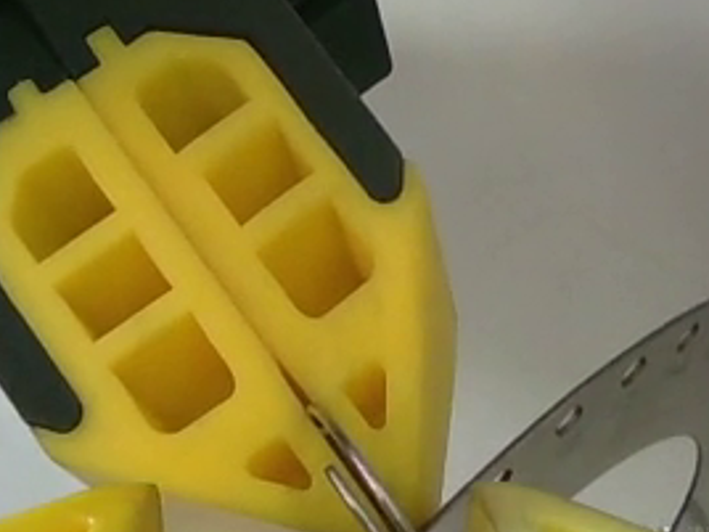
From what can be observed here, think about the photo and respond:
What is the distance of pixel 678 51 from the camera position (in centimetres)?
36.5

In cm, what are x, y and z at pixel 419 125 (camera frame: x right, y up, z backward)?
(2.3, 5.1, -37.3)

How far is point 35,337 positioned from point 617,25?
30.9 centimetres

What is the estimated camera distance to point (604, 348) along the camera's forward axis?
1.048ft

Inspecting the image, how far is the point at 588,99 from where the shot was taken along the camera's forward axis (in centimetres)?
36.4

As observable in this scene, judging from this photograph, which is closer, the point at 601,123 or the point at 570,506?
the point at 570,506

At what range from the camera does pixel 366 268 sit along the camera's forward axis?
12.0 centimetres

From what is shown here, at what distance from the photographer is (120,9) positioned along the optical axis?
0.405ft

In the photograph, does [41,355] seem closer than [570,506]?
No

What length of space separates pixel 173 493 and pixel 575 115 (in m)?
0.280

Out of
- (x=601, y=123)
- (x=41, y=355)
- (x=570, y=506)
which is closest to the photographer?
(x=570, y=506)

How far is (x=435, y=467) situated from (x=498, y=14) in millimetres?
303

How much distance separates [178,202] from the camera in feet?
0.383

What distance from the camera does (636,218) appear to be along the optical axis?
338 millimetres

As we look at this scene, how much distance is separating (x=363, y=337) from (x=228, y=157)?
26 millimetres

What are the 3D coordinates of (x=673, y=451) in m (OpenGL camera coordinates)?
(0.089, -0.051, -0.300)

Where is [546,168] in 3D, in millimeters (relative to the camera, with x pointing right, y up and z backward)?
(64, 34, -353)

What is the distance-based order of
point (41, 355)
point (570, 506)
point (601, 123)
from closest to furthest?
point (570, 506), point (41, 355), point (601, 123)

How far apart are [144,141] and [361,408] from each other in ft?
0.128

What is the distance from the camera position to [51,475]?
1.105ft

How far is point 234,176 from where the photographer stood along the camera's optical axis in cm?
11.9

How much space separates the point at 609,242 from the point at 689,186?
3.2 centimetres
